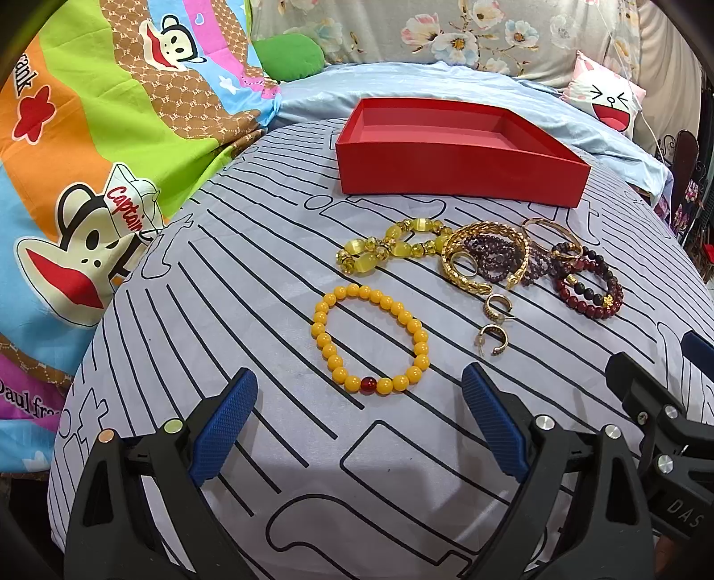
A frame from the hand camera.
The camera sees point (x=244, y=291) at a depth of 171 millimetres.
Taking depth into account, point (x=433, y=462) and point (x=246, y=488) are 83 millimetres apart.
Point (x=246, y=488) appears at a camera distance of 92 millimetres.
Along the camera's viewing axis, point (x=433, y=462) is 97 millimetres out.
